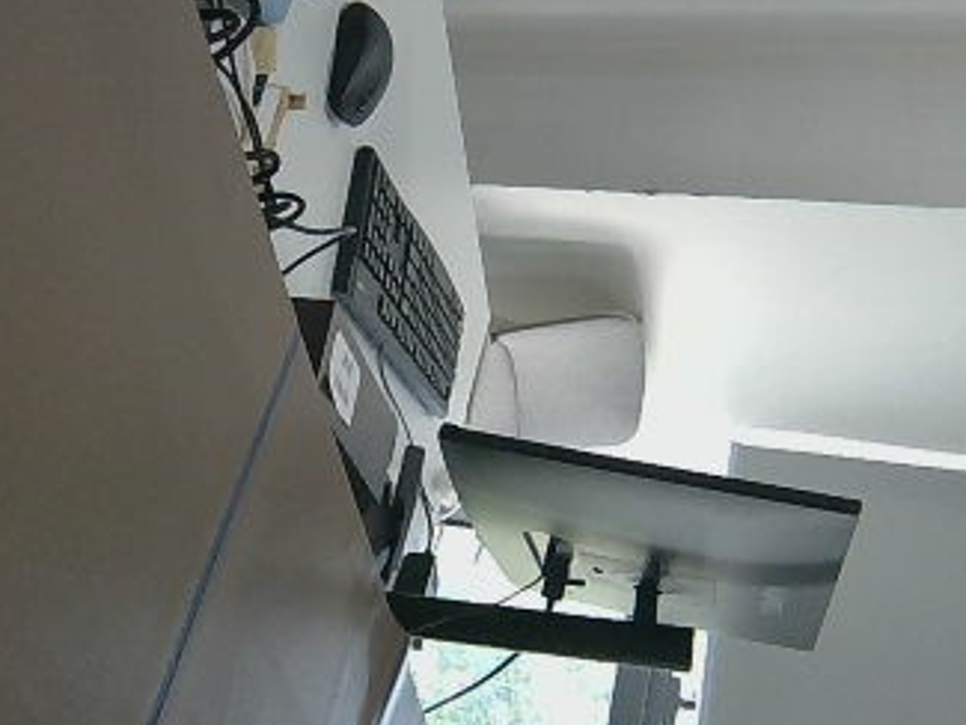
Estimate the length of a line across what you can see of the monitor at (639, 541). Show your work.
Actual size ≈ 31.4 cm
Endpoints: (463, 510), (838, 578)
Apparent size = √((838 − 463)² + (578 − 510)²) = 381 px
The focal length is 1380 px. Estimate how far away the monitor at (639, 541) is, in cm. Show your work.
Depth = focal length × actual size / apparent size = 1380 × 31.4 / 381 = 113.7 cm
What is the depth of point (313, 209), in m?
1.164
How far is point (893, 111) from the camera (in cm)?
231.5
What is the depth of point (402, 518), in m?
1.337
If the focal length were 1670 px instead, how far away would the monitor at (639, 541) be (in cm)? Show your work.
Depth = focal length × actual size / apparent size = 1670 × 31.4 / 381 = 137.6 cm
